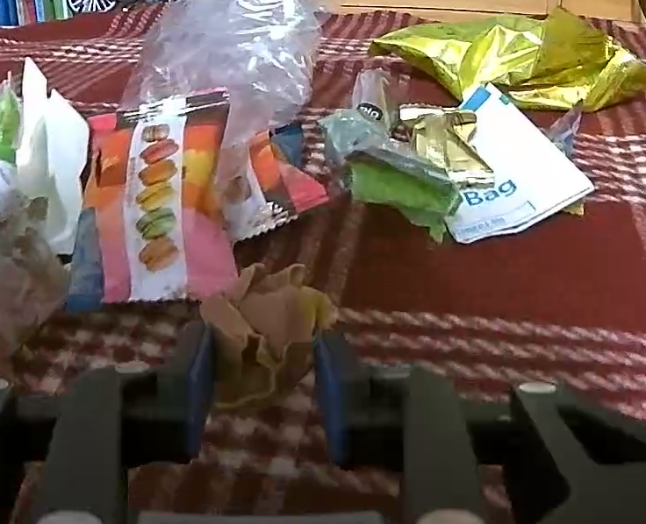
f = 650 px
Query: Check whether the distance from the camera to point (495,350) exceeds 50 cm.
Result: No.
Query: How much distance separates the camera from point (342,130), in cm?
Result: About 26.7 cm.
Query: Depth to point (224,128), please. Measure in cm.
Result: About 23.3 cm.
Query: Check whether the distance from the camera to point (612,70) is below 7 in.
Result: No.
